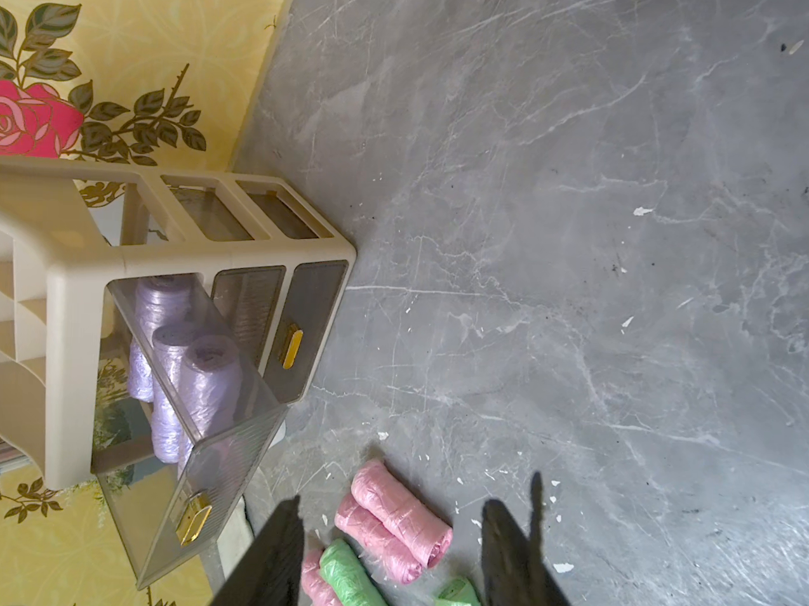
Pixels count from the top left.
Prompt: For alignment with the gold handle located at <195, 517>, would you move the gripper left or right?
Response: I'm going with left.

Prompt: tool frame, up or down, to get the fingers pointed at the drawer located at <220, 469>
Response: To aim directly at the drawer located at <220, 469>, the end effector must shift, in its own frame, down.

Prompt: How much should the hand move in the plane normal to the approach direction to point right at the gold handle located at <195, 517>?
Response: In the tool frame, pointing the fingers straight at the gold handle located at <195, 517> calls for a shift of 12.5 cm left and 17.1 cm down.

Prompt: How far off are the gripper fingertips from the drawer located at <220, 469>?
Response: The fingertips are 21.7 cm from the drawer located at <220, 469>.

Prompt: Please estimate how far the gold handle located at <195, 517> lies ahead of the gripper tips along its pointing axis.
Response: About 12.5 cm along the axis.

